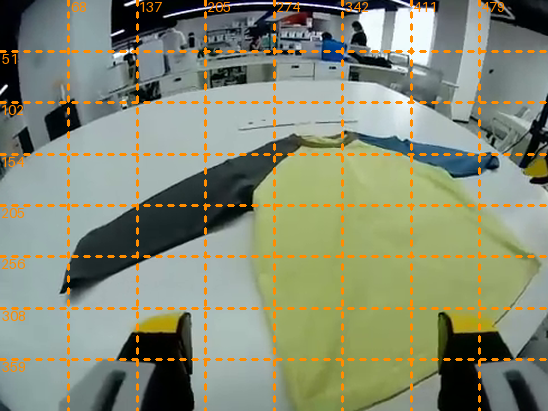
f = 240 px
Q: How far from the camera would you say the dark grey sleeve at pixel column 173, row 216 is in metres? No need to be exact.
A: 0.29
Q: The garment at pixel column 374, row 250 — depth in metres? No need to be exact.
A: 0.23
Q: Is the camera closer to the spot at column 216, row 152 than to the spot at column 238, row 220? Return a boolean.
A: False
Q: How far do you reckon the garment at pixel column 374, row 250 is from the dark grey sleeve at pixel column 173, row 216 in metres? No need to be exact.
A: 0.25
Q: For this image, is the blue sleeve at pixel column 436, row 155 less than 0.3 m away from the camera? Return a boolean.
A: False
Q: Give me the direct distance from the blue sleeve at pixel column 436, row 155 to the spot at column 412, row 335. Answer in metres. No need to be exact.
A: 0.40
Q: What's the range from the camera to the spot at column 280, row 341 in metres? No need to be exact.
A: 0.16
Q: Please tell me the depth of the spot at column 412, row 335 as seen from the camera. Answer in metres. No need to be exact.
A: 0.15
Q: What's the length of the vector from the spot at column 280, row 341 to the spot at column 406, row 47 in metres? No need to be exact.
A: 6.39
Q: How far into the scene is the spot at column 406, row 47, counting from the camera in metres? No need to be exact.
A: 4.11
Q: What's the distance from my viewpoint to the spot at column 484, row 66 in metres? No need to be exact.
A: 2.69
